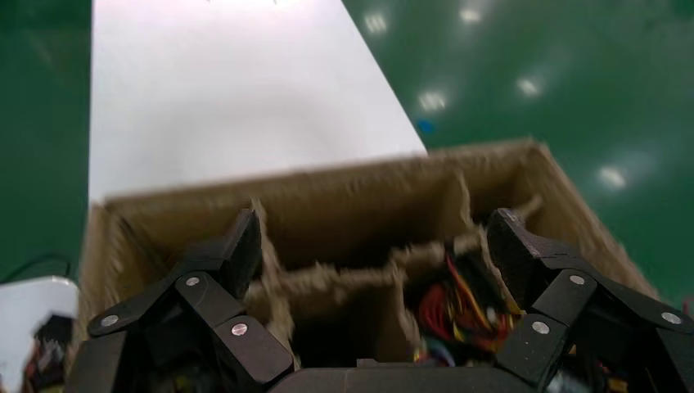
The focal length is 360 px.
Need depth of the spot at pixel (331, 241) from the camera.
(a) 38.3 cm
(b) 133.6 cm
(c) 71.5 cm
a

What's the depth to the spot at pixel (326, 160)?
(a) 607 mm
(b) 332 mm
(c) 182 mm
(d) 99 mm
a

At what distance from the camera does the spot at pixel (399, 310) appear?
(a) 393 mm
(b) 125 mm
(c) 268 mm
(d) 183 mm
c

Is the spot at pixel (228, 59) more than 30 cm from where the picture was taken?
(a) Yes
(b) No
a

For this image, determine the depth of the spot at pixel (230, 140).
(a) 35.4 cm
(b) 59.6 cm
b

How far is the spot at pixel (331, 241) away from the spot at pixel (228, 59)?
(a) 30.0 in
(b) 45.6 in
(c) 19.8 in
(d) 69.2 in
c

